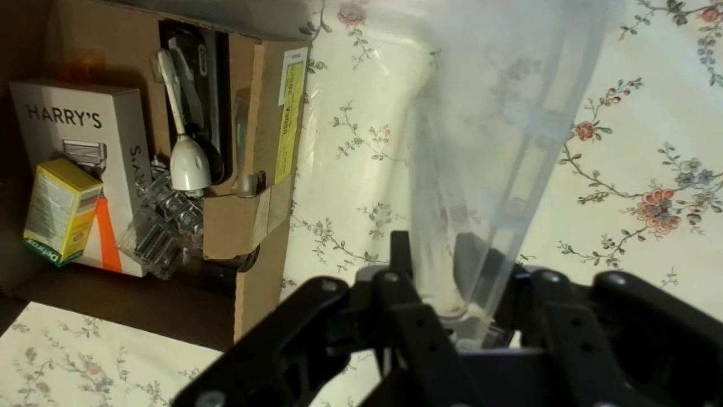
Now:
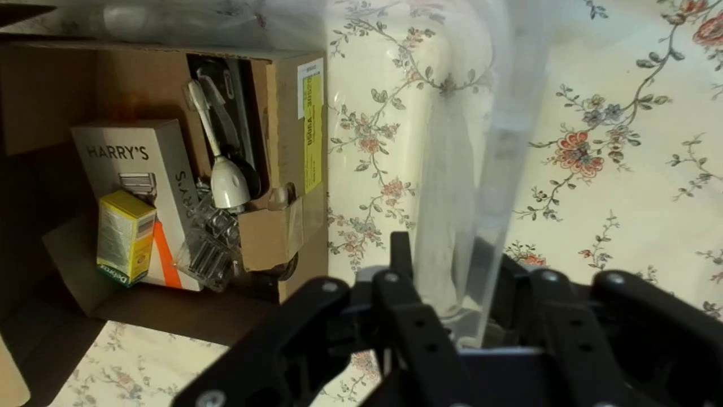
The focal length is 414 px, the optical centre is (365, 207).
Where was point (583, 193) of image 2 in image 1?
[651, 251]
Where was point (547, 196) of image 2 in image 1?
[615, 249]
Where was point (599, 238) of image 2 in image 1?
hidden
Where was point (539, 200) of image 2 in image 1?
[607, 251]
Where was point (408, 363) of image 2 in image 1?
on the gripper
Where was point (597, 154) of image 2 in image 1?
[675, 216]
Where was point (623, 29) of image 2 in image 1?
out of view
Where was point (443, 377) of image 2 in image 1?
on the gripper
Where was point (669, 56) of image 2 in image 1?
out of view
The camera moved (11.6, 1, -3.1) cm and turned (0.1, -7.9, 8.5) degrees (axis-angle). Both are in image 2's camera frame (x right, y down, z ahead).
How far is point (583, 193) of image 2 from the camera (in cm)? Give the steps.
Same point in image 1: (651, 251)
Lens distortion: small
With the camera's turn undone = (651, 251) rotated by (-0.1, 7.9, -8.5) degrees = (749, 205)
Disparity in x = 749 - 583 = 166 px
Pixels from centre = 749 - 365 = 384 px
Depth = (focal length * move right - pixels from centre * move ahead) / disparity = (414 * 11.6 - 384 * (-3.1)) / 166 = (4802.4 - (-1190.4)) / 166 = 5992.8 / 166 = 36.1 cm
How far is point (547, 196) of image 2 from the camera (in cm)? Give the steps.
Same point in image 1: (615, 249)
Lens distortion: small
With the camera's turn undone = (615, 249) rotated by (-0.1, 7.9, -8.5) degrees = (704, 208)
Disparity in x = 704 - 547 = 157 px
Pixels from centre = 704 - 365 = 339 px
Depth = (focal length * move right - pixels from centre * move ahead) / disparity = (414 * 11.6 - 339 * (-3.1)) / 157 = (4802.4 - (-1050.9)) / 157 = 5853.3 / 157 = 37.3 cm
